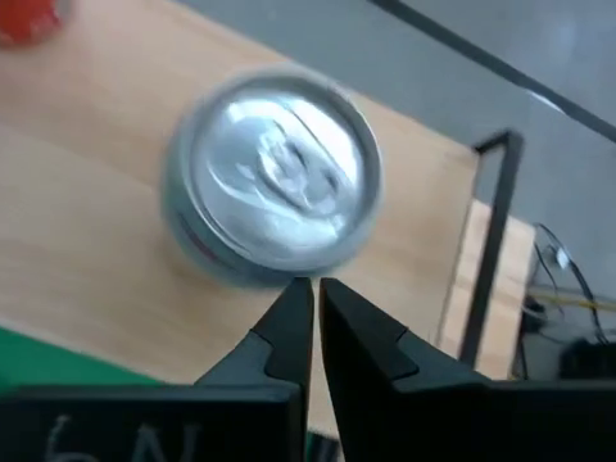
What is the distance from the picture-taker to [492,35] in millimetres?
1688

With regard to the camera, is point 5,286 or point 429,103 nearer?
point 5,286

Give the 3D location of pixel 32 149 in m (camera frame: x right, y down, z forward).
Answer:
(-0.138, -0.041, 0.199)

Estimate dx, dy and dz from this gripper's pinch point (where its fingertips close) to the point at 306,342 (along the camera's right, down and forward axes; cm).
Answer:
(-0.4, 0.1, -3.8)

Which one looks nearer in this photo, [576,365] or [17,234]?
[17,234]

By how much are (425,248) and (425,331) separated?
5.0cm

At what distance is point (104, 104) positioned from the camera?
213mm

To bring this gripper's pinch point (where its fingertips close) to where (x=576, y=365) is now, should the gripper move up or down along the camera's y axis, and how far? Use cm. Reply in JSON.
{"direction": "down", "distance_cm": 44.1}

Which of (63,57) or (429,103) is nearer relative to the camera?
(63,57)

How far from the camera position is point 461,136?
1.557m

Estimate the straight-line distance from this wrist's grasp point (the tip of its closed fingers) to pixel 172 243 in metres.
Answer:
0.128

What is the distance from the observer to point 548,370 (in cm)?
147.5

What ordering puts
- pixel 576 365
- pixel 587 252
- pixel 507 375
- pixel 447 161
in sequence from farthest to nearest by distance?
pixel 587 252 → pixel 576 365 → pixel 507 375 → pixel 447 161

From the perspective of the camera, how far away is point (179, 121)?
224 millimetres

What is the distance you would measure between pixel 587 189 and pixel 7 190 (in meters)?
1.992

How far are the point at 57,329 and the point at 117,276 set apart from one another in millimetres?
36

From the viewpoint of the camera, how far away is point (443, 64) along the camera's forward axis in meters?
1.583

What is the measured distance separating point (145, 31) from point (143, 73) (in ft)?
0.083

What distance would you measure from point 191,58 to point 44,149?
0.305 feet

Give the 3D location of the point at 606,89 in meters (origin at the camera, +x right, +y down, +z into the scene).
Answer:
(1.281, -0.611, 1.856)

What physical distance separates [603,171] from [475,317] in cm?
193.1

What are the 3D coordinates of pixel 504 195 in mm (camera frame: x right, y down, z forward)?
(112, -20, 246)

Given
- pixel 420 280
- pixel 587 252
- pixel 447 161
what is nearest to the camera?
pixel 420 280

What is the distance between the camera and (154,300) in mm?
208

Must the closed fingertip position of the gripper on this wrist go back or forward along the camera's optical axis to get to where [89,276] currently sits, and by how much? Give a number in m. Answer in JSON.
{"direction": "forward", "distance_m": 0.090}

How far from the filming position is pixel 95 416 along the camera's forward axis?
33 millimetres

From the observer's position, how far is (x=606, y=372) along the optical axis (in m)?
1.399
